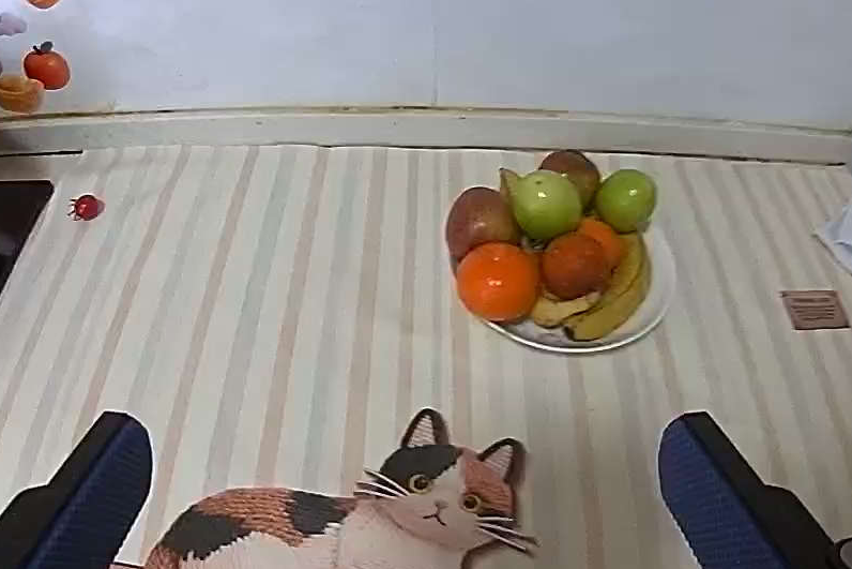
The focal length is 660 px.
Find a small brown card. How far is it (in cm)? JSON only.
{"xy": [810, 307], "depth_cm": 55.8}
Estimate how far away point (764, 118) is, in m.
0.692
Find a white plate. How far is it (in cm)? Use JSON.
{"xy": [662, 293], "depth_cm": 54.4}
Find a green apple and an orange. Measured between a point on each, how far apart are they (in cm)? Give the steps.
Green apple: pixel (543, 200), depth ≈ 51.3 cm
Orange: pixel (495, 278), depth ≈ 49.4 cm
Offset in the image plane ≈ 7.3 cm
Depth offset = 51.3 − 49.4 = 1.9 cm
Straight-line distance = √(offset in the image plane² + depth offset²) = √(7.3² + 1.9²) = 7.5 cm
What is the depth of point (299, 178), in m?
0.688
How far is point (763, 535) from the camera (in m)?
0.075
